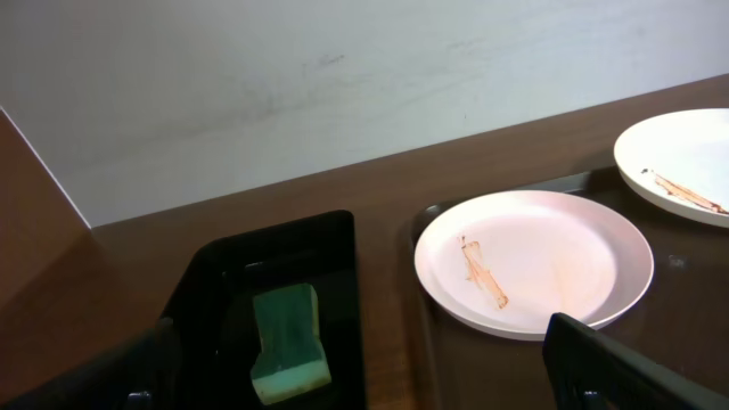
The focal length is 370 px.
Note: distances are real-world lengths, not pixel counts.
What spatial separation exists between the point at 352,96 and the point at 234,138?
205 millimetres

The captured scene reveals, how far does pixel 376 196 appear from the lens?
20.26 inches

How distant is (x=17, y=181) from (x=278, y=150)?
0.402 meters

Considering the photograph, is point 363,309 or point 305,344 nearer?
point 305,344

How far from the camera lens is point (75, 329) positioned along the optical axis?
42.3cm

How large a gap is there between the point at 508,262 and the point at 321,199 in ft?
0.954

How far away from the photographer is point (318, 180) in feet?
2.001

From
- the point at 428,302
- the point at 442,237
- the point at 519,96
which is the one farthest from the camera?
the point at 519,96

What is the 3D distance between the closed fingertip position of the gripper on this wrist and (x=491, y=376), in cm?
20.1

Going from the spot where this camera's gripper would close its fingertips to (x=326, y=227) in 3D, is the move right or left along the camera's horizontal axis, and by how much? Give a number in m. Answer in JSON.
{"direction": "left", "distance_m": 0.043}

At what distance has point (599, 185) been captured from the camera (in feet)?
1.325

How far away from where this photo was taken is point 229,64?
547 mm

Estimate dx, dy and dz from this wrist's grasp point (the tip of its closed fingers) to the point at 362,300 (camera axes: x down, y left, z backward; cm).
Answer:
(5.5, 0.2, -25.3)

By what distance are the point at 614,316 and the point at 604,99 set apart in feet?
1.534

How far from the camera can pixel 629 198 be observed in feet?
1.230

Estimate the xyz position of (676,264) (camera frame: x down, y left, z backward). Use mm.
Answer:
(47, -249, -293)

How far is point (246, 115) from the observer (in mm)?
586

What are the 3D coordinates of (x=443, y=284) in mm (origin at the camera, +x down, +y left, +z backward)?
(70, -70, -332)

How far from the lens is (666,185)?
1.188 feet

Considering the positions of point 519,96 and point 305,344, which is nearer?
point 305,344

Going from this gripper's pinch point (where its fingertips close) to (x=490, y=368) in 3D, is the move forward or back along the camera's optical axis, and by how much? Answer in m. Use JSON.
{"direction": "forward", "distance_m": 0.164}

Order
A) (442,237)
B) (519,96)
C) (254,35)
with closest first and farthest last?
(442,237)
(254,35)
(519,96)

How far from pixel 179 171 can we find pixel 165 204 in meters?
0.076

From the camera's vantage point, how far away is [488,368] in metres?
0.260

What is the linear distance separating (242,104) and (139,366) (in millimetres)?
553

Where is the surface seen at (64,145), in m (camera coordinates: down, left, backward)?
(-0.100, 0.494, -0.599)

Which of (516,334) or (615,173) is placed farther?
(615,173)
